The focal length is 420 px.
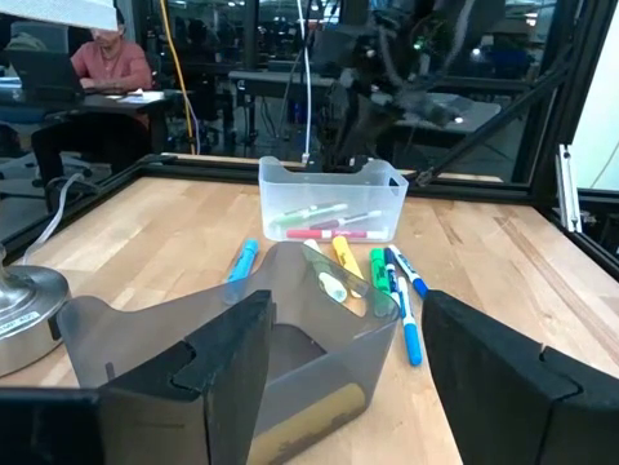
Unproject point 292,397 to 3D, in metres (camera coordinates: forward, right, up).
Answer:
(0.252, -0.011, -0.100)

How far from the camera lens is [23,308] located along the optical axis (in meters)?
0.341

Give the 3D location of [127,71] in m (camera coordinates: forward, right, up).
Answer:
(2.498, -1.102, 0.969)

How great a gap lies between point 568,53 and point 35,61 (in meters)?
2.122

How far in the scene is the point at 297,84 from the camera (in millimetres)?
1159

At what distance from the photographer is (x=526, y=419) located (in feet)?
0.209

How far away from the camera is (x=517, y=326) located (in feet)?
1.377

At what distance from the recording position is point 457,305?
9.5 centimetres

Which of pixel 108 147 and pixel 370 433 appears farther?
pixel 108 147

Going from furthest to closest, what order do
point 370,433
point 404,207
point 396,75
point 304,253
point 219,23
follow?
point 219,23 > point 404,207 > point 396,75 > point 304,253 > point 370,433

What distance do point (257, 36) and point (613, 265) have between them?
1084 millimetres

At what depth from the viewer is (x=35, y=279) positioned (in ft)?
1.235

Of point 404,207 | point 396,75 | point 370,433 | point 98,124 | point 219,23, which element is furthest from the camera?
point 219,23

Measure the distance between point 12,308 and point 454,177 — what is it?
0.700 meters

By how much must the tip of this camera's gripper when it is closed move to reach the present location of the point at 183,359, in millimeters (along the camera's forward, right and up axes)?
(-43, -28, 0)

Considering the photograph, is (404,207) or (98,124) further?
(98,124)

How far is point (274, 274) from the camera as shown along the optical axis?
0.380 meters

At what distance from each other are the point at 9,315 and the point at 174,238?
236 millimetres

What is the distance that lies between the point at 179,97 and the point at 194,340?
227.8 cm

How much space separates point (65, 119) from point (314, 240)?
254.0 centimetres

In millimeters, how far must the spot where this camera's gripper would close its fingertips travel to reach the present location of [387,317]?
199

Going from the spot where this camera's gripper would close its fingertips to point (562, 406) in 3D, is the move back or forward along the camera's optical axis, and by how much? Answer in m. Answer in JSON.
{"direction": "back", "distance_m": 0.053}

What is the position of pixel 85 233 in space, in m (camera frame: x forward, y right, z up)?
(0.549, -0.298, -0.001)

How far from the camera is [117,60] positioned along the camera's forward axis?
2.528 metres

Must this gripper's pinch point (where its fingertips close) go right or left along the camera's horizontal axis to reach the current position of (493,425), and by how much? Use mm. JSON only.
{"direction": "right", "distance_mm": 23}

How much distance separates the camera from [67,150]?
254.9cm

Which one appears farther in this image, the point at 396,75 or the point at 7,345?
the point at 396,75
